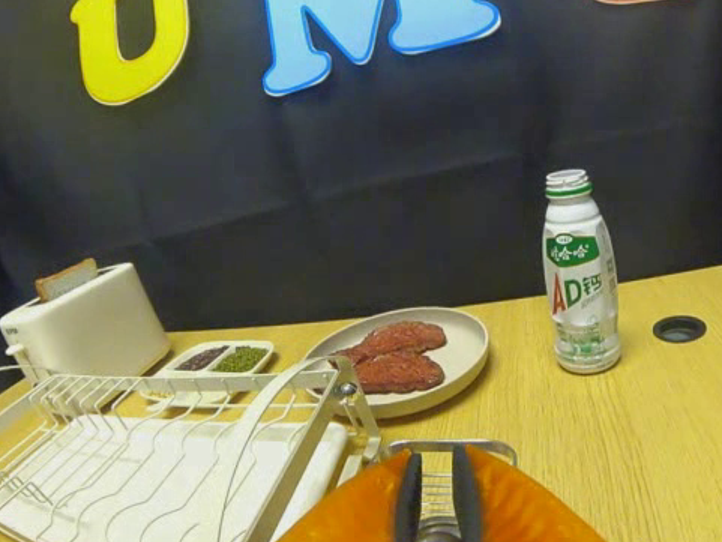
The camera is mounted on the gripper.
Of pixel x=365, y=356 and pixel x=598, y=267, the camera is farther from pixel x=365, y=356.
Of the dish rack seen at x=140, y=470 and pixel x=86, y=29, the camera is farther from pixel x=86, y=29.
Of pixel x=111, y=316 and pixel x=59, y=452, the camera is farther from pixel x=111, y=316.
The estimated depth of pixel x=323, y=147 from the camera is 66.8 cm.
From where the picture was taken, pixel x=252, y=32 is about 64.5 cm away.
